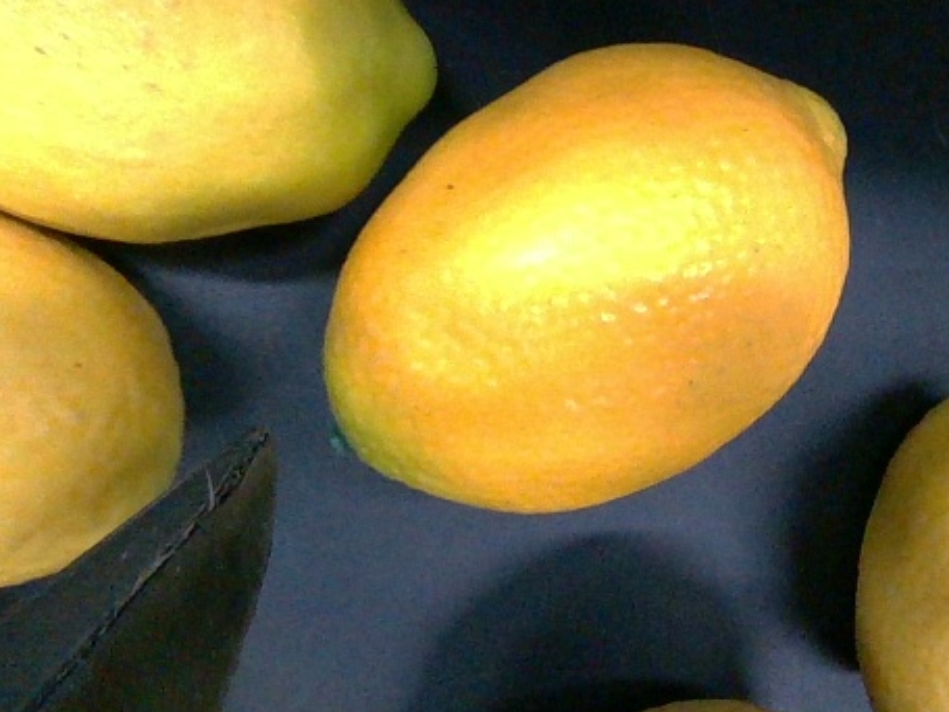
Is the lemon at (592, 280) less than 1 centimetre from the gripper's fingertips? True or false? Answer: false
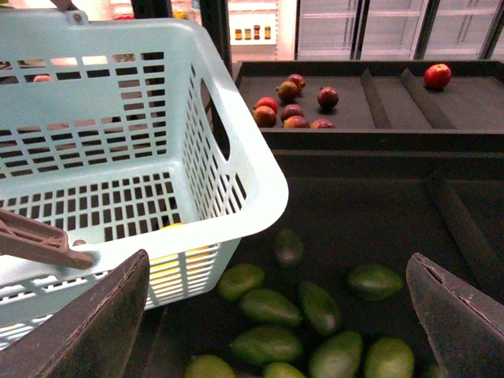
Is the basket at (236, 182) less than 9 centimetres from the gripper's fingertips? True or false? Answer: false
